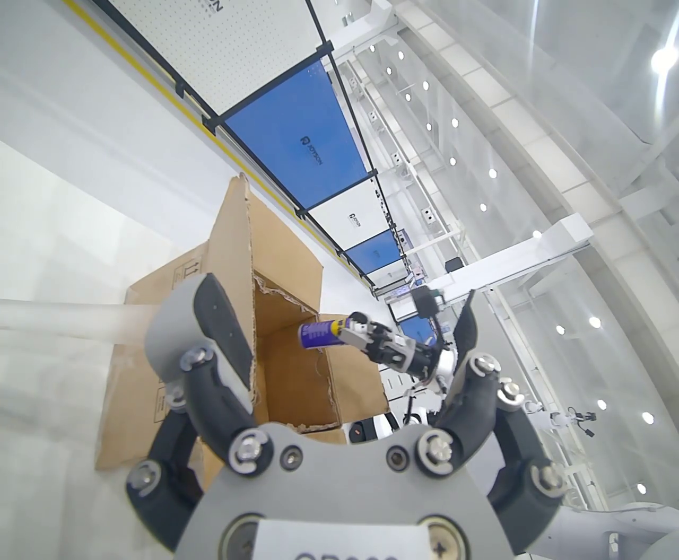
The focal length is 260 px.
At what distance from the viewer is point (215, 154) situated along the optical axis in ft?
6.434

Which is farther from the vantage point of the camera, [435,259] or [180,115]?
[435,259]

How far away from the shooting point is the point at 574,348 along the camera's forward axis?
5.328 meters

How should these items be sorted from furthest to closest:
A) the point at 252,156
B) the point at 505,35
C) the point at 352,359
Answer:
the point at 505,35 → the point at 252,156 → the point at 352,359

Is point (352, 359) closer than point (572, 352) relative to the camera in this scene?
Yes

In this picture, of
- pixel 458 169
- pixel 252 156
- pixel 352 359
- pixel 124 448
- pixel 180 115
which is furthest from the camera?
pixel 458 169

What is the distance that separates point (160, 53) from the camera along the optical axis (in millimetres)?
1516

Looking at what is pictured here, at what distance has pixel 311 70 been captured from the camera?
6.200ft

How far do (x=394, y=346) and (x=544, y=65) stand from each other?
21.144 feet

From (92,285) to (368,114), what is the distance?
791.9 cm

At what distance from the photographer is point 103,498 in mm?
242

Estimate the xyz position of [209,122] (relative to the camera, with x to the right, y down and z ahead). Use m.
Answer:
(-1.091, -1.275, 1.978)

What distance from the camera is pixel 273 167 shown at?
2.555m

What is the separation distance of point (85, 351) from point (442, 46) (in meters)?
7.913

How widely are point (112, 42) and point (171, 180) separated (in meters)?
0.898

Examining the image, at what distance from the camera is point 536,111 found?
4684 mm

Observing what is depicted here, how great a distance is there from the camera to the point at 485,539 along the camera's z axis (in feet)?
0.148

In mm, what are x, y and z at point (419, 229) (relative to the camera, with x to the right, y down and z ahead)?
(1941, -1285, 6490)

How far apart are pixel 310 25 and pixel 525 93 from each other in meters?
5.268

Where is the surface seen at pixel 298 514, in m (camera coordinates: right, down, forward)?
(-0.009, 0.048, 0.049)

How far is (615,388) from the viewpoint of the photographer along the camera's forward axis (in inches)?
181.08

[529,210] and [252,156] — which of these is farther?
[529,210]

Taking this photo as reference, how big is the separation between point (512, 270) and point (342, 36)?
640.4 cm
